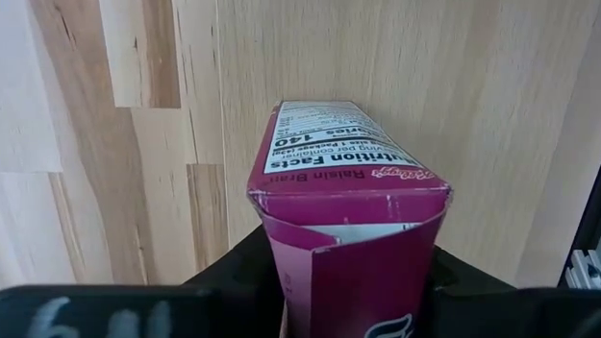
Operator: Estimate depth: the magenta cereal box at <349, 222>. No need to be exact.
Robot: Approximately 5 centimetres.
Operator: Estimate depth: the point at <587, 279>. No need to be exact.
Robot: Approximately 26 centimetres.
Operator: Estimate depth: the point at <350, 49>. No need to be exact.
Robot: Approximately 16 centimetres.
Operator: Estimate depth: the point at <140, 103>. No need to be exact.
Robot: Approximately 21 centimetres.
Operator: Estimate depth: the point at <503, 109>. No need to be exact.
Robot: Approximately 18 centimetres.
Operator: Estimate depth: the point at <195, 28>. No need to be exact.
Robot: Approximately 20 centimetres.
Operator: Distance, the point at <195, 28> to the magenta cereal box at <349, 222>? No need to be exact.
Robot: It comes to 19 centimetres.
